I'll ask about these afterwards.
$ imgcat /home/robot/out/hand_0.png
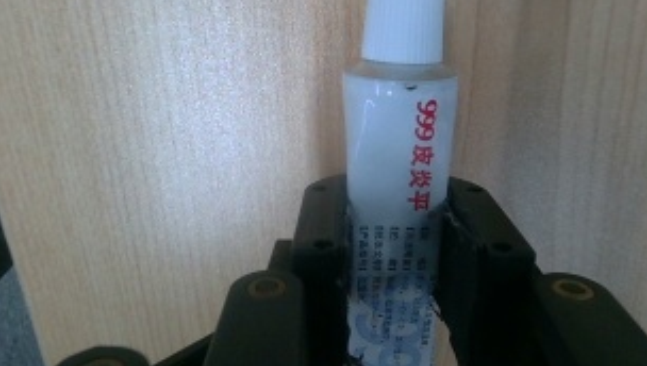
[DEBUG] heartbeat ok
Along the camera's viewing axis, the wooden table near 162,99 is 11 cm out.
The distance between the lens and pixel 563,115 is 10 cm.
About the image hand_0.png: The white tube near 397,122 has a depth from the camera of 8 cm.
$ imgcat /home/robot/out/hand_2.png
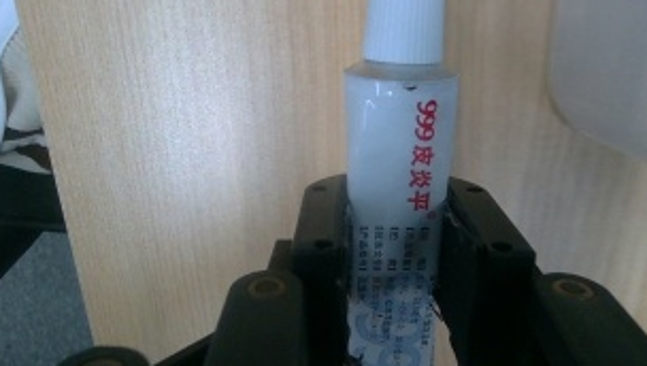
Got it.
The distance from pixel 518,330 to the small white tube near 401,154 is 4 cm.
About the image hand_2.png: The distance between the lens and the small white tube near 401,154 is 8 cm.
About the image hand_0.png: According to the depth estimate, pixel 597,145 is 11 cm from the camera.
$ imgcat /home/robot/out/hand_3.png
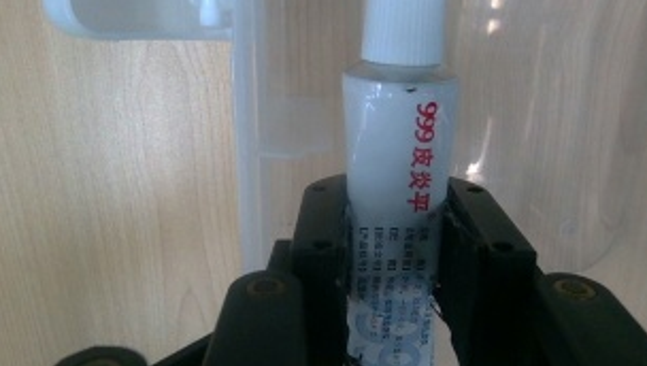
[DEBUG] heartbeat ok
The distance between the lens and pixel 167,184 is 22 cm.
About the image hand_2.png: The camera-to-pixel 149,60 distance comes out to 16 cm.
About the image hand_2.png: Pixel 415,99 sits 8 cm from the camera.
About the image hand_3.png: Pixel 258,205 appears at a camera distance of 23 cm.
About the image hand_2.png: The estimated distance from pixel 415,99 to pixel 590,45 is 11 cm.
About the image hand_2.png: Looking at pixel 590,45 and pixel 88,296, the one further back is pixel 88,296.
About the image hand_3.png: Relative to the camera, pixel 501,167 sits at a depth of 22 cm.
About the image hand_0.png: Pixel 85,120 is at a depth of 11 cm.
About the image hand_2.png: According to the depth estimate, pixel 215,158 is 17 cm from the camera.
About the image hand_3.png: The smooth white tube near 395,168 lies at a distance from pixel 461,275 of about 2 cm.
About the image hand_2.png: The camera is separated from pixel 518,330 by 8 cm.
